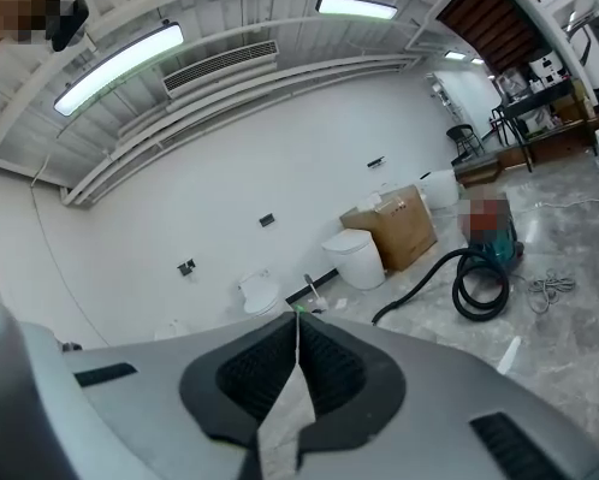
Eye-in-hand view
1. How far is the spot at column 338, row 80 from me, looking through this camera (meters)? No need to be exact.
2.2
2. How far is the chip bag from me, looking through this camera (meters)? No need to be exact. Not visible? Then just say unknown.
unknown
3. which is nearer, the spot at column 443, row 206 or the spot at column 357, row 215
spot at column 357, row 215
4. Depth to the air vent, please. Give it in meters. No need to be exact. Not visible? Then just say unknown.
1.3
